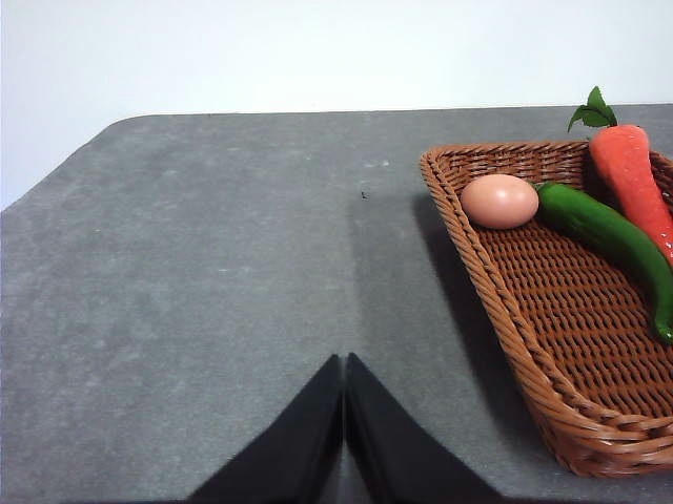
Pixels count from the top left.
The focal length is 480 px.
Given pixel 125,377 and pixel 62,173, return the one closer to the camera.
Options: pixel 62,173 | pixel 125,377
pixel 125,377
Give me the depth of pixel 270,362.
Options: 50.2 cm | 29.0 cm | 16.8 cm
29.0 cm
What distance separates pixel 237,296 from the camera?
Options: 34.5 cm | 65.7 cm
34.5 cm
